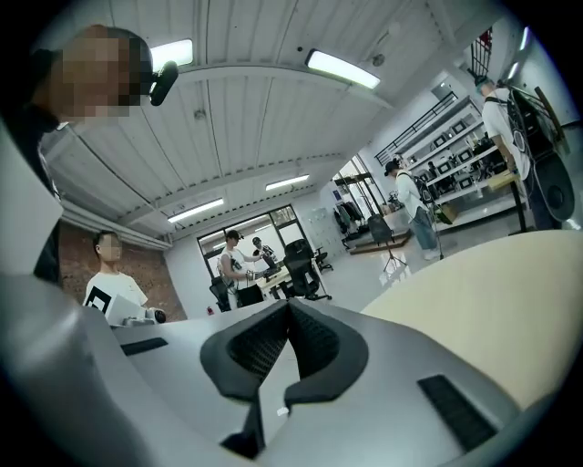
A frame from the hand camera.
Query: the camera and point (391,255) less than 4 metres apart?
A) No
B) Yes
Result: B)
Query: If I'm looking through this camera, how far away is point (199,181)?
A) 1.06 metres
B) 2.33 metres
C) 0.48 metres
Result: B)
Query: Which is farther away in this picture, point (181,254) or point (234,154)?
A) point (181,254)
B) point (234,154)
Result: A)
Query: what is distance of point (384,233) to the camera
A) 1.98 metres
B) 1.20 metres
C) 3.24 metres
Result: A)
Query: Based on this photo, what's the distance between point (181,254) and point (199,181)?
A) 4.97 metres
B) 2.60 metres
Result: B)
